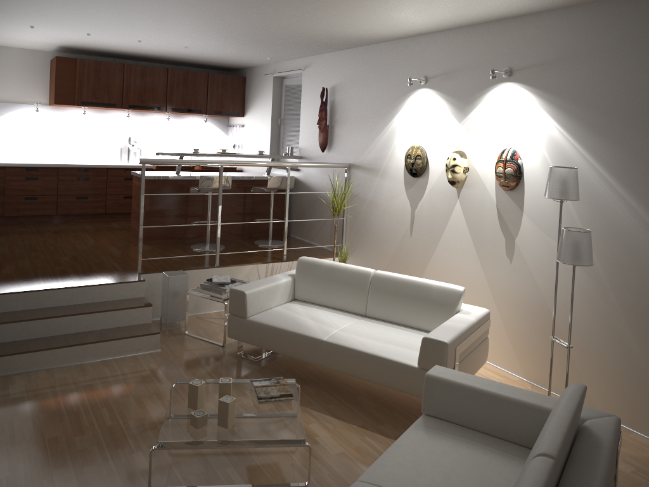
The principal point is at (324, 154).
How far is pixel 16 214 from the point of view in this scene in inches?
281

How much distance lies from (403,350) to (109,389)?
6.56ft

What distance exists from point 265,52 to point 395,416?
15.1ft

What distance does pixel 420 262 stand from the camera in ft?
17.2

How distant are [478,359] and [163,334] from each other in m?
2.65

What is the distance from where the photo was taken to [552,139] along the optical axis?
4084 millimetres

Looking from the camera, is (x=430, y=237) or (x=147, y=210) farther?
(x=147, y=210)

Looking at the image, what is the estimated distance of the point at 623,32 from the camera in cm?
366

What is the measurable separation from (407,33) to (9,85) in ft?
18.4

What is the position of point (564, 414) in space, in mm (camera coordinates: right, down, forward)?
(934, 1011, 2161)

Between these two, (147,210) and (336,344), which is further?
(147,210)

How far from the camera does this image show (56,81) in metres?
7.33

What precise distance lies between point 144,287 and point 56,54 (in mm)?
4561

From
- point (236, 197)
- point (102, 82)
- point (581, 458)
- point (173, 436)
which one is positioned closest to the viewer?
point (581, 458)

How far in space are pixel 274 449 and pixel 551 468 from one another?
1.80 meters

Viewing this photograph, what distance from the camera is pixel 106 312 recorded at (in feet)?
14.6

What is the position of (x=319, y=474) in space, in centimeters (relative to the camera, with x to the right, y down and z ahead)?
(-3, 168, 293)

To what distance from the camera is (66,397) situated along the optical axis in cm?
361

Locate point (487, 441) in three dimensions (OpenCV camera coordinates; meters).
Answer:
(0.76, 1.33, 2.59)

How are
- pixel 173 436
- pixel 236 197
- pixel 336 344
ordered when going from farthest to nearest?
pixel 236 197 → pixel 336 344 → pixel 173 436

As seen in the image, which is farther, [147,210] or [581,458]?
[147,210]

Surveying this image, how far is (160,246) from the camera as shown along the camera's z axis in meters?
6.30

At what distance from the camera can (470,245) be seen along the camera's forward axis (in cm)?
473
